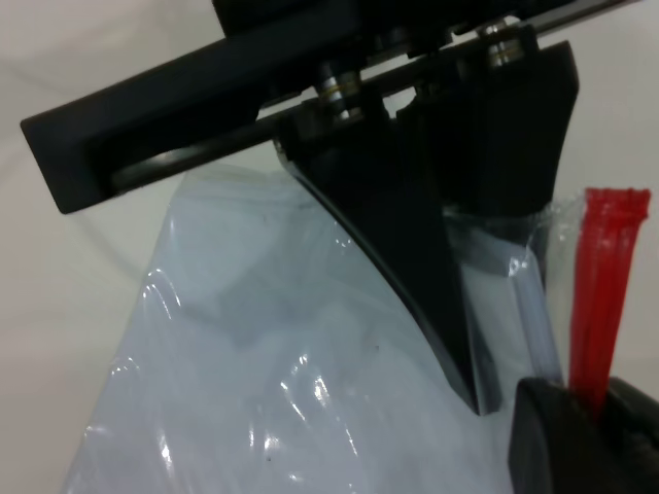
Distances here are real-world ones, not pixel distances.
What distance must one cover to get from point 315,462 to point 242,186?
128 mm

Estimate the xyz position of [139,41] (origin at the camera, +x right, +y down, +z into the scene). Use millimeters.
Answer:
(-96, -110, 329)

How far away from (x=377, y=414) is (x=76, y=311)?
0.450 ft

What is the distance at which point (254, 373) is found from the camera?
0.260m

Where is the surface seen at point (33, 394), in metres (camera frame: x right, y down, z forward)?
(-0.121, 0.059, 0.263)

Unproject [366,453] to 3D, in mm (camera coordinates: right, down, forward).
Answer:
(16, 78, 244)

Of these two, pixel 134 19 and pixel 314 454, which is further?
pixel 134 19

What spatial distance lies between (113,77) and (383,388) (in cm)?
20.7

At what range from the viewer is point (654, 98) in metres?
0.290

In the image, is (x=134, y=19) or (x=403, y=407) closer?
(x=403, y=407)

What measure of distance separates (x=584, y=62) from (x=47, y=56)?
271 mm

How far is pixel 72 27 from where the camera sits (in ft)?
1.110

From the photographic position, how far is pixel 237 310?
0.270 metres

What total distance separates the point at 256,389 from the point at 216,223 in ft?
0.258

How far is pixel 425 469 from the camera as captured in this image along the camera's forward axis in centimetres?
24.0

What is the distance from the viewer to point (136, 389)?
0.858 ft

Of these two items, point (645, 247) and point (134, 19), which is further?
point (134, 19)

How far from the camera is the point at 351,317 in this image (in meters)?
0.264

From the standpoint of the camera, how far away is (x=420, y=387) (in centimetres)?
25.1

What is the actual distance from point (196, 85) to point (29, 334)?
0.209 metres

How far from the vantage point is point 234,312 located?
27.0 cm
